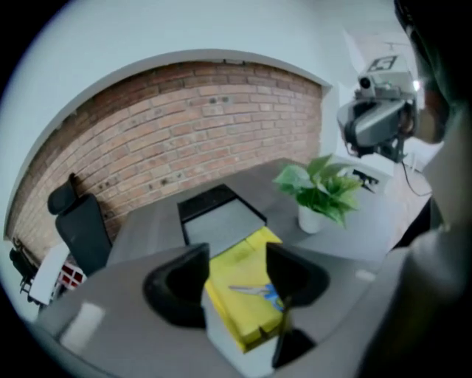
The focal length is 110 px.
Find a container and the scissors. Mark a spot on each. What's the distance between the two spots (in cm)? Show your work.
Container: pixel (217, 221), depth ≈ 30.5 cm
Scissors: pixel (258, 291), depth ≈ 17.0 cm
Offset across the image ≈ 14.7 cm
Depth offset = 30.5 - 17.0 = 13.5 cm
Straight-line distance = √(offset across the image² + depth offset²) = √(14.7² + 13.5²) = 20.0 cm
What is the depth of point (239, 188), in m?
0.549
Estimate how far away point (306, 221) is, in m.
0.268
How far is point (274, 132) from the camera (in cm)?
72.9
